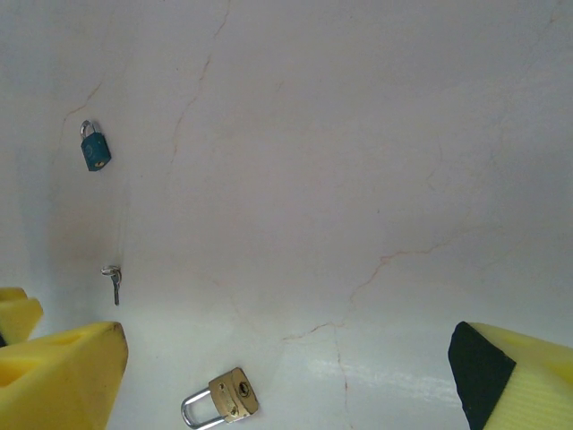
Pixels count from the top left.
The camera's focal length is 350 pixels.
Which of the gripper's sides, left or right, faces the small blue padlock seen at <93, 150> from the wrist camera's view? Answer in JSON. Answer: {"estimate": "left"}
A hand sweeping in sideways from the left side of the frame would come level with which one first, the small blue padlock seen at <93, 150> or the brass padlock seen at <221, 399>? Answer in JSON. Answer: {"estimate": "the small blue padlock"}
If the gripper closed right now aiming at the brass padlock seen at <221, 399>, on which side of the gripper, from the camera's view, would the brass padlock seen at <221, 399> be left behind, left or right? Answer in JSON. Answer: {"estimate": "left"}
